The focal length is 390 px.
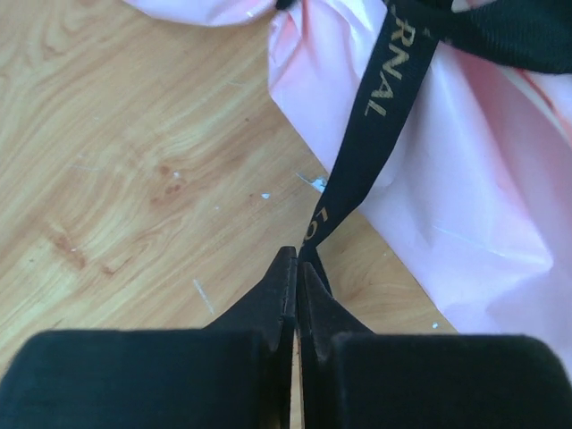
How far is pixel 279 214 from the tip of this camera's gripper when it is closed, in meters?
0.049

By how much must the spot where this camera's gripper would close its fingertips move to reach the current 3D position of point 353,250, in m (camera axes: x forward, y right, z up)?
(0.036, 0.027, 0.003)

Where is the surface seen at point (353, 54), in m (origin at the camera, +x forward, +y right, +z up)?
(0.140, 0.025, 0.059)

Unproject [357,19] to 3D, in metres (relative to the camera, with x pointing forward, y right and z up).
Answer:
(0.132, 0.025, 0.067)

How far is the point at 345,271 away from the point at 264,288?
0.291 feet

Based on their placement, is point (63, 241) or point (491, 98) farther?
point (63, 241)

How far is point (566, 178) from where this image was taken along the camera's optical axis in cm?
11.9

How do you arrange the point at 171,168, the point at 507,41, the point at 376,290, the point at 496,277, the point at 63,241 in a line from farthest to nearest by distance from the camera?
the point at 63,241
the point at 171,168
the point at 376,290
the point at 496,277
the point at 507,41

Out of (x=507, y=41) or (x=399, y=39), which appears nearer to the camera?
(x=507, y=41)

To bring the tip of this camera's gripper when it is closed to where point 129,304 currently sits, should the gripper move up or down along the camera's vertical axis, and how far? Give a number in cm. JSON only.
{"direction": "down", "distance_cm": 3.5}

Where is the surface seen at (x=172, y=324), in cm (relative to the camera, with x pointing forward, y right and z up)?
(23.0, -6.7, -6.5)

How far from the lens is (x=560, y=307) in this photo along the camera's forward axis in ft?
0.440

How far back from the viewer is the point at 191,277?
21.8cm

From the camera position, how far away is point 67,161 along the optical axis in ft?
0.747

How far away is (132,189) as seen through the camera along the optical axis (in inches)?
8.55

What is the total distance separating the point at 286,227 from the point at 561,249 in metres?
0.115

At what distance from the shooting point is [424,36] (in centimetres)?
11.5

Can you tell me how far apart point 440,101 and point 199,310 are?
166 mm

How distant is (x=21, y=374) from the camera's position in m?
0.032

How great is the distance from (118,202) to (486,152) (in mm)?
189

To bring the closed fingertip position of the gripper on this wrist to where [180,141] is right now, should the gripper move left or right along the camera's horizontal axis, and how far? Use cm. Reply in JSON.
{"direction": "left", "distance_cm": 6.0}

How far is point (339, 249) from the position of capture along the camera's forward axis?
0.187 m

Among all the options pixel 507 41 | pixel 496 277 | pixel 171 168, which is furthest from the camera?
pixel 171 168

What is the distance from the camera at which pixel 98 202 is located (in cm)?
22.7

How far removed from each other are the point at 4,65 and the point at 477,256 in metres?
0.269

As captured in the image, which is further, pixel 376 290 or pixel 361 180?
pixel 376 290

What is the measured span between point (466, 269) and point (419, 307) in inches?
1.49
